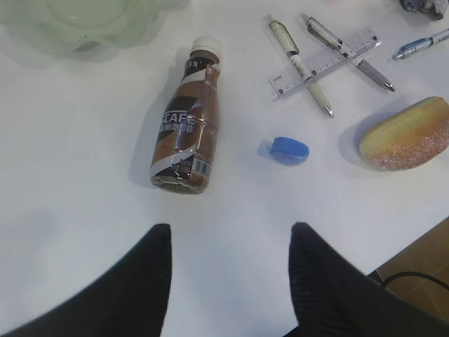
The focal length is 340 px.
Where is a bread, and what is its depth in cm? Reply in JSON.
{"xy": [412, 137], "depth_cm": 36.4}
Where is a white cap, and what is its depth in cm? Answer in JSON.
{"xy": [208, 43], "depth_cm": 37.0}
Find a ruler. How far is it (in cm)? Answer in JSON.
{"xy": [323, 62], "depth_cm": 42.2}
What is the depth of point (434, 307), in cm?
112.1
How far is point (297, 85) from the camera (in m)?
0.41
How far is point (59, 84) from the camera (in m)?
0.37
